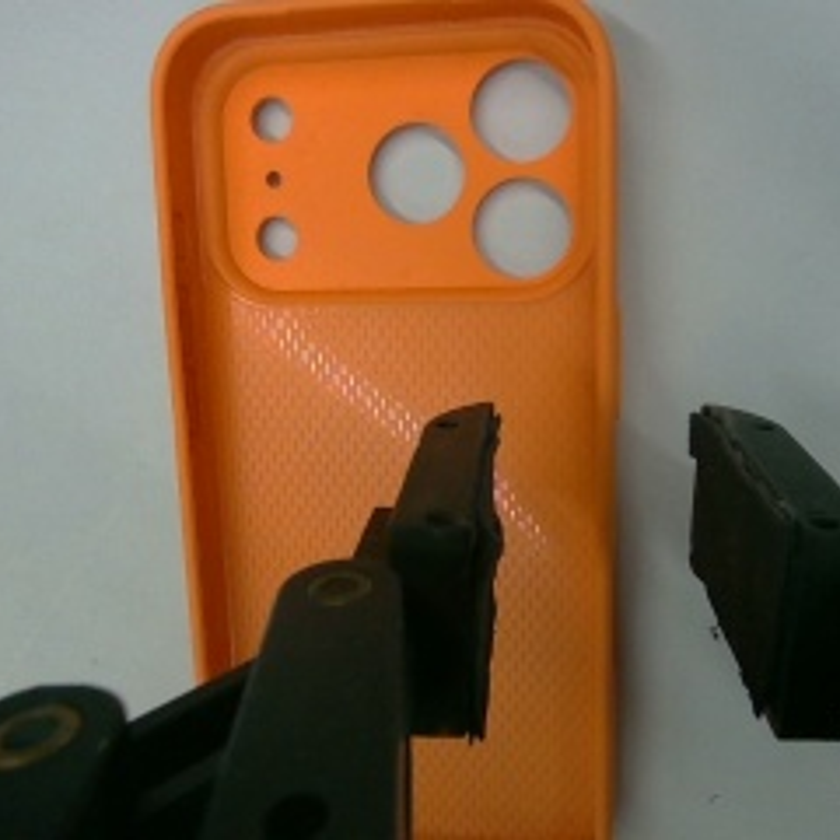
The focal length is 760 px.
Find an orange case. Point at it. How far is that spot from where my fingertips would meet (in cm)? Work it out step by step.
Where the fingertips would meet: pixel (590, 463), depth ≈ 11.2 cm
Orange case: pixel (369, 334), depth ≈ 13.3 cm
Forward = object depth - fingertip depth = 13.3 - 11.2 = 2.1 cm
Right of the fingertips ≈ -3.7 cm
Down from the fingertips ≈ -2.1 cm
Distance = √(forward² + right² + down²) = √(2.1² + (-3.7)² + (-2.1)²) = 4.7 cm
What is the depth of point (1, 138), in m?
0.140
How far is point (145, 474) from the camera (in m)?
0.145
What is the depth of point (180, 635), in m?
0.149
